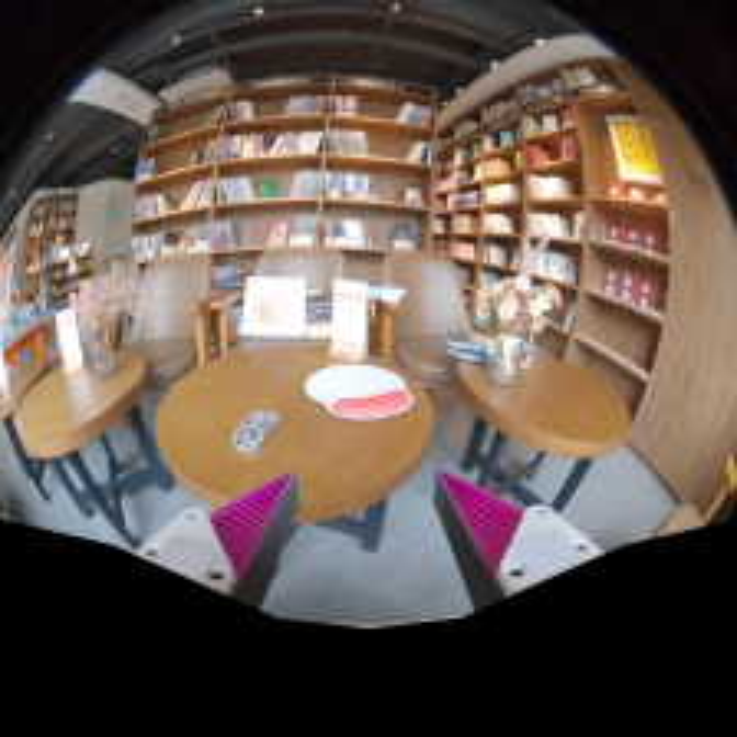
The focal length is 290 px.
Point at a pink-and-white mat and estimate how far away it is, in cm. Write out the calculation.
Location: (360, 393)
Endpoints: (307, 393), (409, 393)
Size in pixels = 409 - 307 = 102 px
Physical size ≈ 22.6 cm
Distance = focal length · physical size / size in pixels = 290 · 22.6 / 102 = 64.3 cm
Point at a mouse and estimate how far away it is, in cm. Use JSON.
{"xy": [254, 429], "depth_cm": 46.5}
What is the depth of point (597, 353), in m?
1.674
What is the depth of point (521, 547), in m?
0.074
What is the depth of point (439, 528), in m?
0.884
